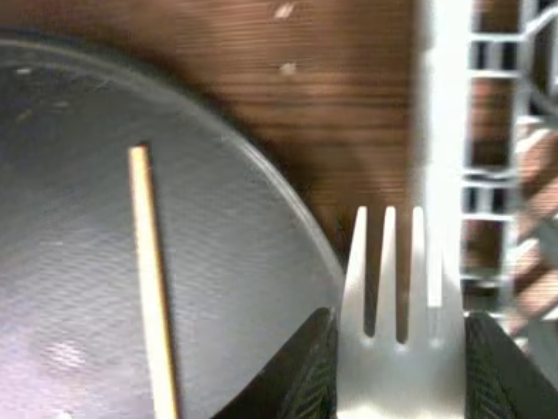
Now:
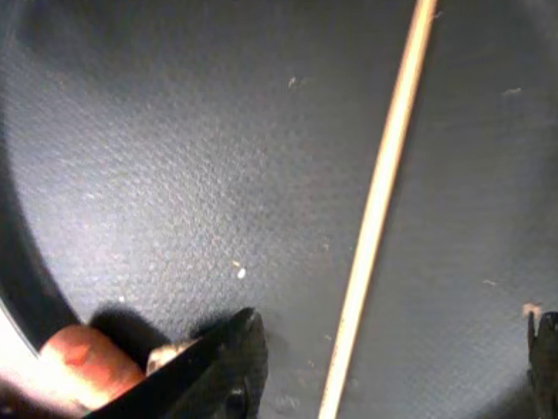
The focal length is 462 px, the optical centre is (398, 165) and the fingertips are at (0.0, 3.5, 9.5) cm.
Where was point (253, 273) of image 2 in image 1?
[81, 413]
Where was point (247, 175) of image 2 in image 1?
[44, 327]
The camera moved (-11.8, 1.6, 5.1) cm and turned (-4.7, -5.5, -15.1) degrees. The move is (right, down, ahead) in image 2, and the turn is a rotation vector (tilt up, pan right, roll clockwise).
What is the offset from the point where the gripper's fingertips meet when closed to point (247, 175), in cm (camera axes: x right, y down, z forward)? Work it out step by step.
Match in image 1: (44, 327)
Lens distortion: small
Without the rotation = (44, 327) rotated by (4.7, 5.5, 15.1) degrees = (92, 193)
Disparity in x = 92 - 247 = -155 px
Pixels from centre = 92 - 398 = -306 px
Depth = (focal length * move right - pixels from centre * move ahead) / disparity = (462 * (-11.8) - (-306) * 5.1) / (-155) = (-5451.6 - (-1560.6)) / (-155) = -3891 / (-155) = 25.1 cm
Right of the camera = (x - centre x) * depth / focal length = (247 - 398) * 25.1 / 462 = -8.2 cm
Down from the camera = (y - centre y) * depth / focal length = (175 - 165) * 25.1 / 462 = 0.5 cm
Offset = (right, down, depth) - fingertips = (-8.2, 0.5, 25.1) - (0.0, 3.5, 9.5) = (-8.2, -3.0, 15.6) cm
If I closed now, would that point be between the fingertips? no
